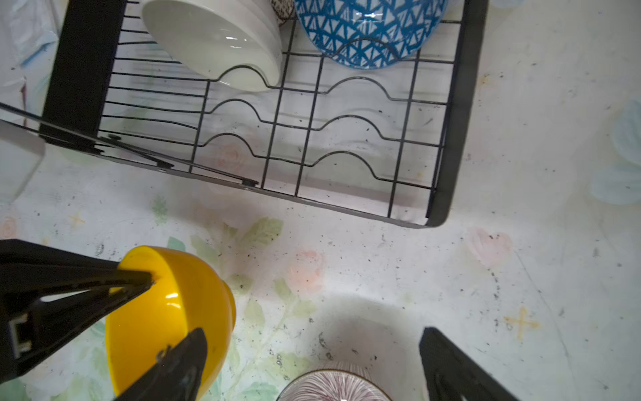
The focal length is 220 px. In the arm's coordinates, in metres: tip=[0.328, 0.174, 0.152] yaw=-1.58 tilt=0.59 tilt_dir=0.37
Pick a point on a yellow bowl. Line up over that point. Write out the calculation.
Yellow bowl: pixel (188, 301)
Spot straight below the gripper: (345, 275)
Gap right in the image ~ -0.083 m
Gap up in the image ~ 0.003 m
Image right, in the arm's axes = (cos(yaw), sin(yaw)) = (cos(-1.58), sin(-1.58)) = (-0.009, -1.000)
Image up, in the arm's axes = (-sin(yaw), cos(yaw)) = (1.000, -0.009)
Move = gap right * image right + gap up * image up = -0.083 * (-0.009, -1.000) + 0.003 * (1.000, -0.009) = (0.004, 0.083) m
Goal = tip + move = (0.328, 0.174) + (0.004, 0.083) = (0.332, 0.257) m
Distance to move = sqrt(0.004**2 + 0.083**2) = 0.083 m
Lined up before the move (within 0.02 m)? 0.083 >= 0.02, so no
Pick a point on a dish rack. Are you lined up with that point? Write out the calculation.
Dish rack: pixel (348, 141)
Spot straight below the gripper: (345, 275)
Gap right in the image ~ 0.006 m
Gap up in the image ~ 0.129 m
Image right, in the arm's axes = (cos(yaw), sin(yaw)) = (cos(-1.58), sin(-1.58)) = (-0.009, -1.000)
Image up, in the arm's axes = (-sin(yaw), cos(yaw)) = (1.000, -0.009)
Move = gap right * image right + gap up * image up = 0.006 * (-0.009, -1.000) + 0.129 * (1.000, -0.009) = (0.129, -0.007) m
Goal = tip + move = (0.328, 0.174) + (0.129, -0.007) = (0.457, 0.167) m
Distance to move = sqrt(0.129**2 + (-0.007)**2) = 0.129 m
Lined up (within 0.02 m)? 0.129 >= 0.02, so no
